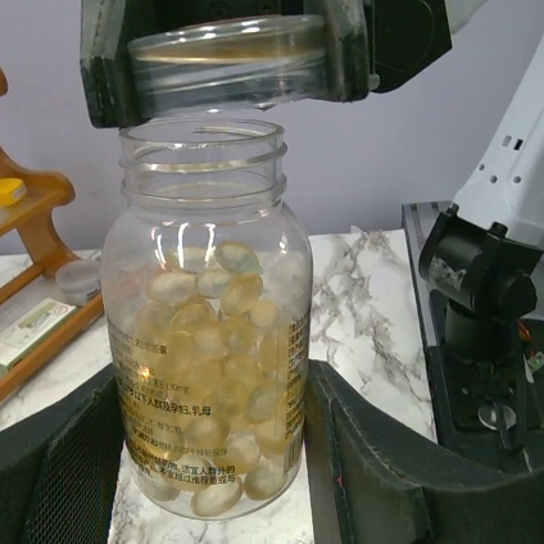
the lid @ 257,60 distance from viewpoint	8.9cm
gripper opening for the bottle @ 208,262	4.6cm
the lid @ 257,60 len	3.6cm
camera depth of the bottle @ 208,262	10.3cm
